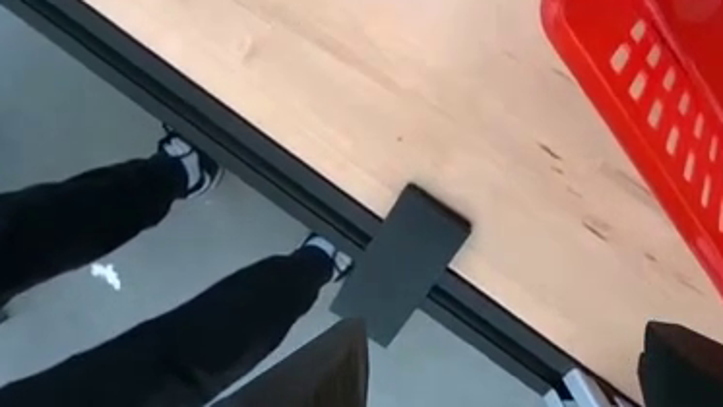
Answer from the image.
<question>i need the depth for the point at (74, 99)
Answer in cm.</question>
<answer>129.9 centimeters.</answer>
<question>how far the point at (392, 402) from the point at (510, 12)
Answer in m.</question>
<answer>1.185 meters.</answer>
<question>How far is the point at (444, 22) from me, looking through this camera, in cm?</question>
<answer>17.8 centimeters.</answer>
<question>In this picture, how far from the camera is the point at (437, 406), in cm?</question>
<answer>122.3 centimeters.</answer>
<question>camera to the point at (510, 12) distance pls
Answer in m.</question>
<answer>0.170 meters.</answer>
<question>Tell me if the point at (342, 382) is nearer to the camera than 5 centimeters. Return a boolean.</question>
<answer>False</answer>
